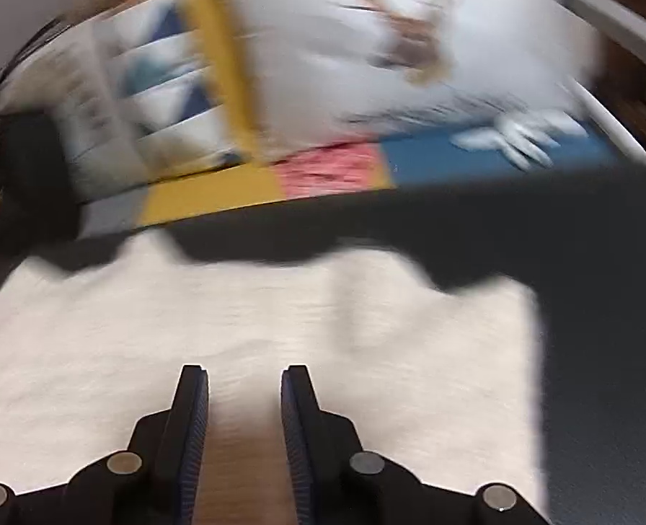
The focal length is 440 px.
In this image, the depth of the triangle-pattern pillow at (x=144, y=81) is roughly 60 centimeters.
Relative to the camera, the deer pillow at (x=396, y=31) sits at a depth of 55 centimeters.
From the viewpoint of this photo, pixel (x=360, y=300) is 20 centimeters away.
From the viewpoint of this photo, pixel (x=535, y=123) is 60 centimeters away.
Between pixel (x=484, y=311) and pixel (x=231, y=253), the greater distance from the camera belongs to pixel (x=231, y=253).
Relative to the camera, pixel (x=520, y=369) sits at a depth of 16 centimeters.
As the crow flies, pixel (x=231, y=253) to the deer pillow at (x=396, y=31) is 44 centimeters.
